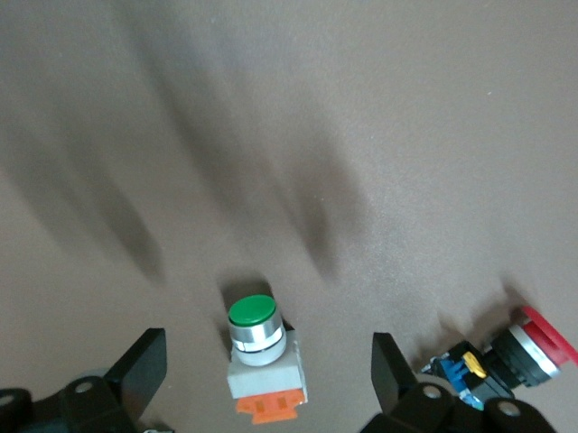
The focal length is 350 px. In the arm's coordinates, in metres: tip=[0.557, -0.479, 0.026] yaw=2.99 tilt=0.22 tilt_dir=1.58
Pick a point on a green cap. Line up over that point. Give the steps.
Green cap: at (252, 310)
Going straight down, the gripper lands at: (270, 343)
Offset right in the picture ≈ -0.008 m
Offset up in the picture ≈ 0.014 m
Picture right, in the arm's axes = (cos(yaw), sin(yaw)) = (cos(2.99), sin(2.99)) = (-0.989, 0.151)
Picture up, in the arm's axes = (-sin(yaw), cos(yaw)) = (-0.151, -0.989)
Move = offset right * picture right + offset up * picture up = -0.008 * (-0.989, 0.151) + 0.014 * (-0.151, -0.989) = (0.006, -0.015) m
New position = tip + move = (0.557, -0.479) + (0.006, -0.015) = (0.563, -0.494) m
Length of the move = sqrt(0.006^2 + (-0.015)^2) = 0.016 m
Lined up to begin with (within 0.02 m)? 0.016 < 0.02, so yes
